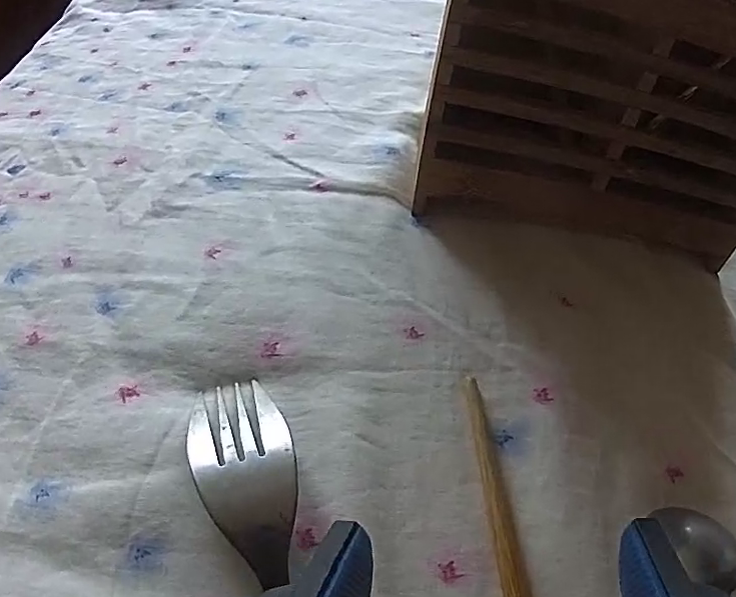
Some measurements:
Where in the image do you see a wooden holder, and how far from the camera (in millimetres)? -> (623,101), 195mm
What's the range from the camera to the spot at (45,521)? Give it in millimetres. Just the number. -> 146
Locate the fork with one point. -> (247,461)
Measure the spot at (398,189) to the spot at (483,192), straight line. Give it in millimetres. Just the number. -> 36
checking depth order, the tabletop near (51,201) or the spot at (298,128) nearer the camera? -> tabletop near (51,201)
